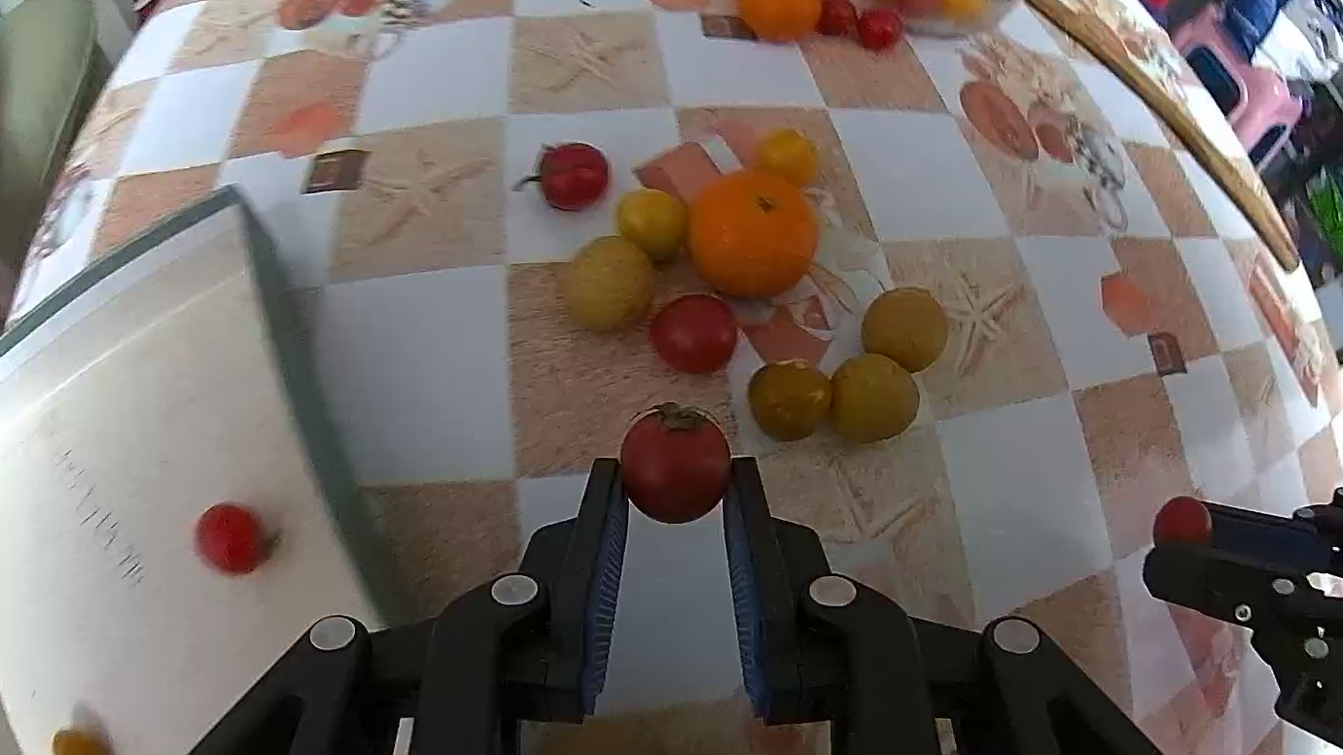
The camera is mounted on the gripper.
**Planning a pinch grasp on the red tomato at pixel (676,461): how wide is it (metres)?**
Somewhere near 0.021 m.

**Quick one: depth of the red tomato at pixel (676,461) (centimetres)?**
I'd estimate 10.7 cm.

